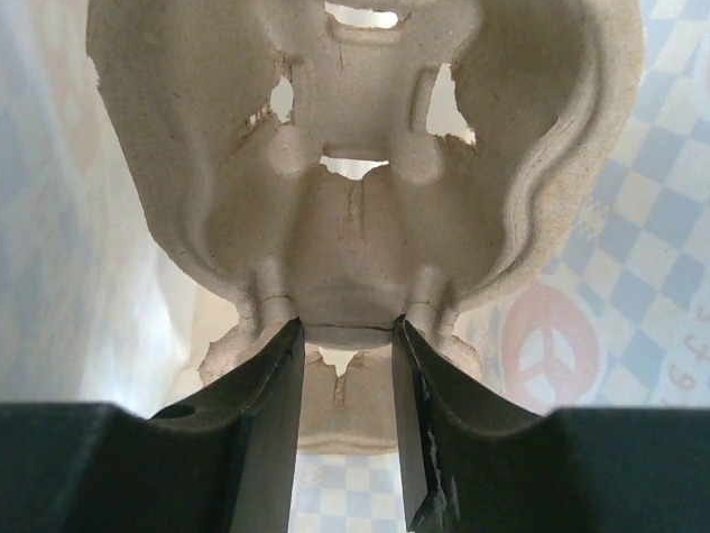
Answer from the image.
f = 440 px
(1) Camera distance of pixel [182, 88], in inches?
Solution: Around 3.5 inches.
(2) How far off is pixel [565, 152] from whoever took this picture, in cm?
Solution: Around 9.7 centimeters.
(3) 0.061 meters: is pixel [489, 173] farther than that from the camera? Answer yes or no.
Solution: Yes.
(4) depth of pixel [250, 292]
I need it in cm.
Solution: Around 13.1 centimeters.
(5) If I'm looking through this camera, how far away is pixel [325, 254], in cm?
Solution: Around 13.6 centimeters.
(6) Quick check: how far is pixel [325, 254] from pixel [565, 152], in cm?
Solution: Around 7.1 centimeters.
